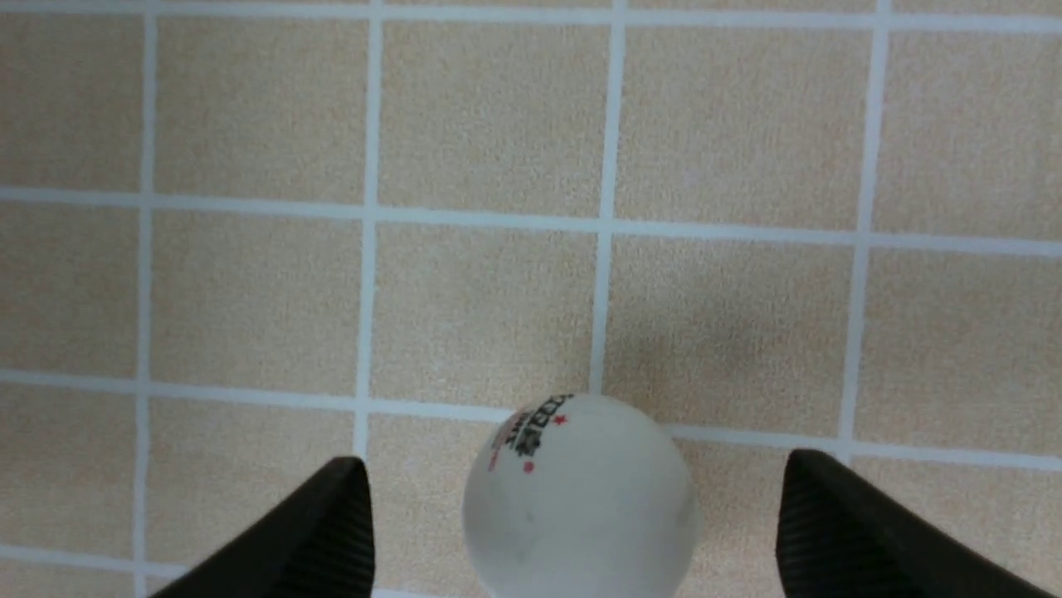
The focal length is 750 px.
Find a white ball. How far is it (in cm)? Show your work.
Position in the image: (581, 509)
Opposite edges: (464, 496), (696, 496)
Span in pixels = 696 − 464 = 232 px
Actual span ≈ 3.7 cm
Depth = focal length × actual span ÷ span in pixels = 750 × 3.7 ÷ 232 = 12.0 cm
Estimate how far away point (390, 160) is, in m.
0.149
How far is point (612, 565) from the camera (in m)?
0.112
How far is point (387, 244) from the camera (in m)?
0.150
